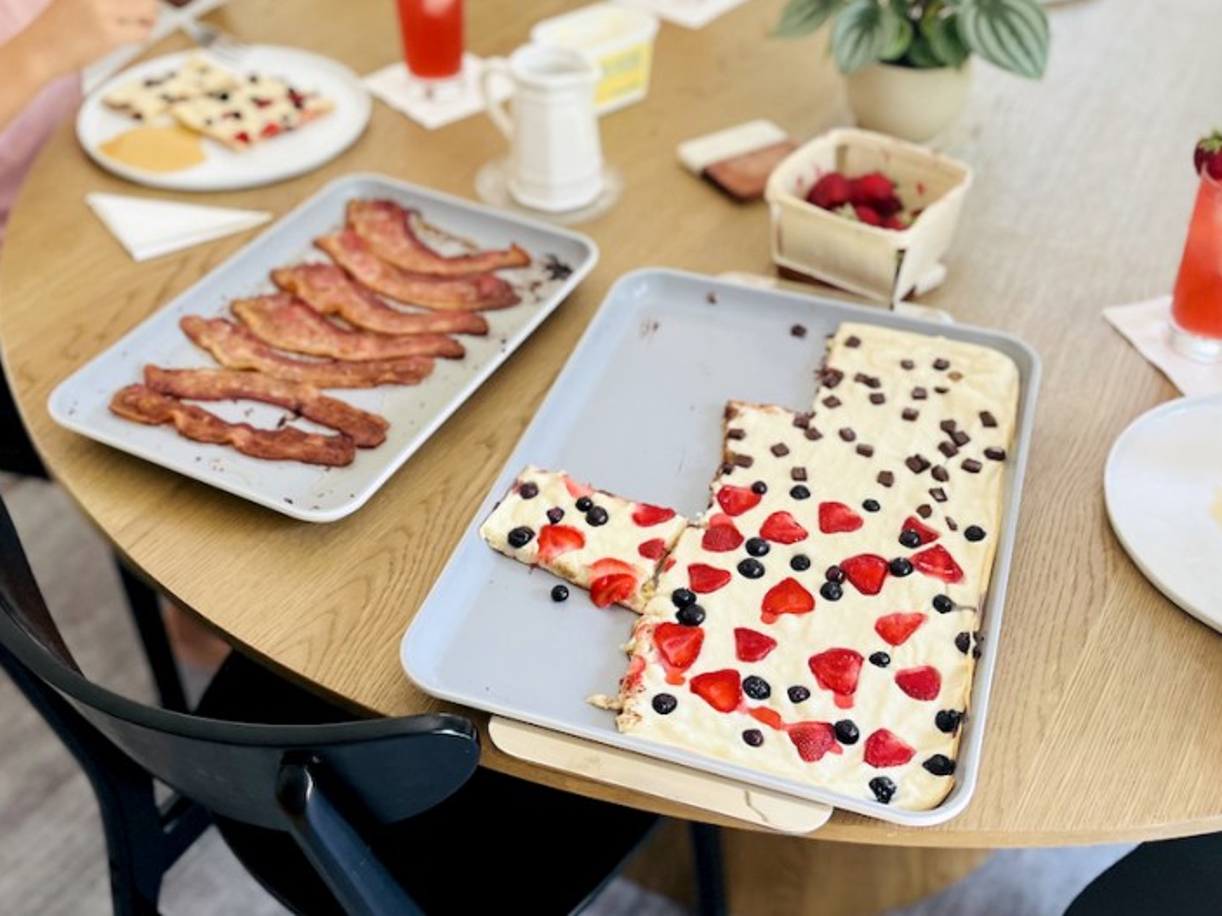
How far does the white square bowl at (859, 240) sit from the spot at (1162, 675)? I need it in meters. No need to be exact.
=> approx. 0.35 m
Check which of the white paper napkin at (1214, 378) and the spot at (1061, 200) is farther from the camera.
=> the spot at (1061, 200)
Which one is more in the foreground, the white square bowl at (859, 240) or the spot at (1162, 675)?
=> the spot at (1162, 675)
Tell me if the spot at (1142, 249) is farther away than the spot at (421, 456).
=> yes
